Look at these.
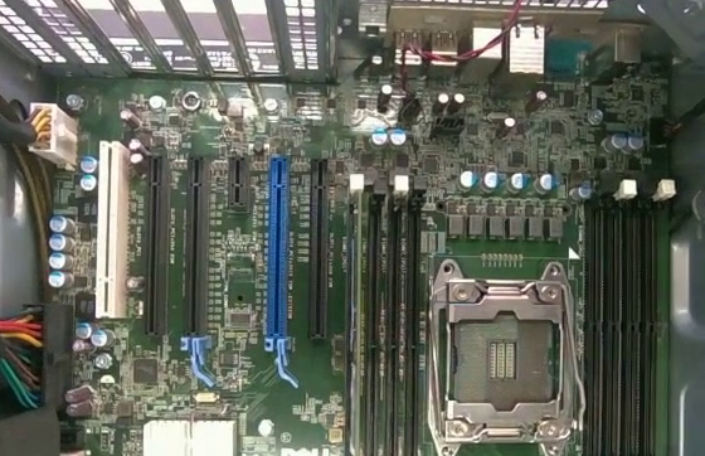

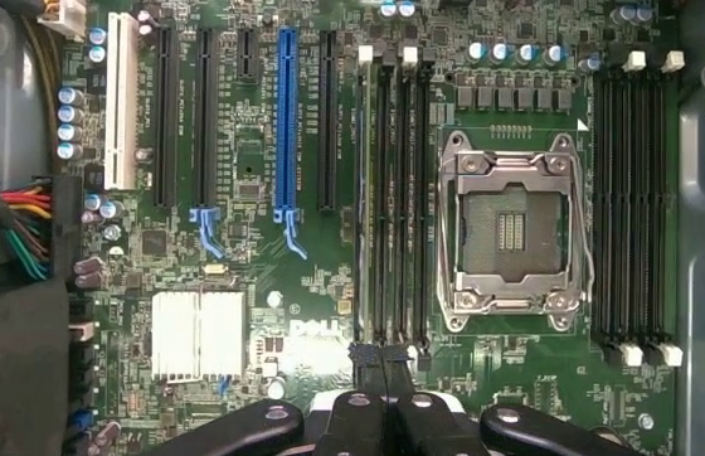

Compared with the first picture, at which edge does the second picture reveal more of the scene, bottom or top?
bottom
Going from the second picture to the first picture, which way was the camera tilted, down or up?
up
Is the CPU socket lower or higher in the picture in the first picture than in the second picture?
lower
